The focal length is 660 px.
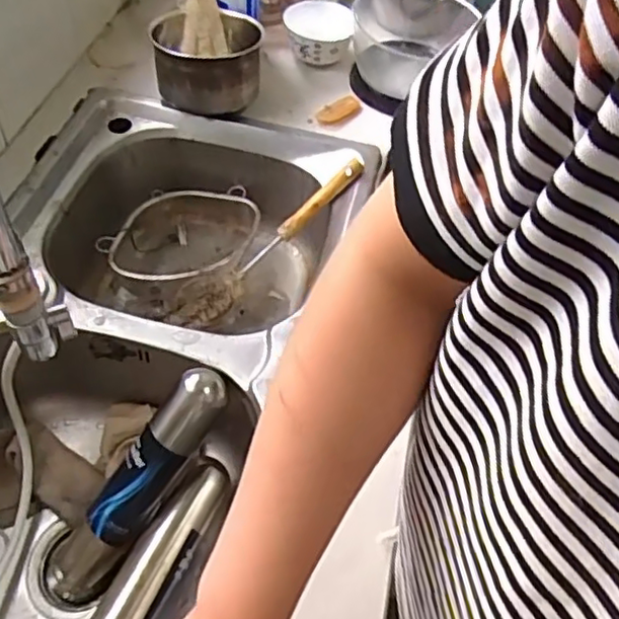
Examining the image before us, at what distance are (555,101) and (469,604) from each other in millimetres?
245

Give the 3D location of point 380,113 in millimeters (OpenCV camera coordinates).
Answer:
(99, -273, 888)

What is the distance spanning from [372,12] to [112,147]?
0.416 metres

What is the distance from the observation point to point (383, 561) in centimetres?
54.5

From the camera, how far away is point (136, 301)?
2.871 ft

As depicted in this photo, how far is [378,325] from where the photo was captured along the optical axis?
33.1cm

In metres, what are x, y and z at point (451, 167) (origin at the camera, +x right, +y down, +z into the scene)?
(0.061, -0.061, 0.277)

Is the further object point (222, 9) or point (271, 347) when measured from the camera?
point (222, 9)

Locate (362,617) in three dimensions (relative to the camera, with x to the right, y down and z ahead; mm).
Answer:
(41, 237, 534)

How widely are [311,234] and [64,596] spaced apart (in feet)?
1.641

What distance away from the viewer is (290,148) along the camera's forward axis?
2.776ft

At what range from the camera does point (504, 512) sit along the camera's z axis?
30.0 cm

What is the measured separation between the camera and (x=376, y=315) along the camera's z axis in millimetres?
329

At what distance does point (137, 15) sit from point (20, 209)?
456 mm

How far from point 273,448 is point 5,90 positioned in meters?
0.636

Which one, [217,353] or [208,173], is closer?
[217,353]

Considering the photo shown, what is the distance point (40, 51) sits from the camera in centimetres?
82.7

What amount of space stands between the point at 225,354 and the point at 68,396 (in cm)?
22.3

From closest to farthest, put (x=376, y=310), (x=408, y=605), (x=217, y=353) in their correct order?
1. (x=376, y=310)
2. (x=408, y=605)
3. (x=217, y=353)

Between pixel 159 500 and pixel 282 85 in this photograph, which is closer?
pixel 159 500

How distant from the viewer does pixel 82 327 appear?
69.0cm

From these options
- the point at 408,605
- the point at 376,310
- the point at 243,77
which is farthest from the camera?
the point at 243,77

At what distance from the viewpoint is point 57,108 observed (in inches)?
34.33
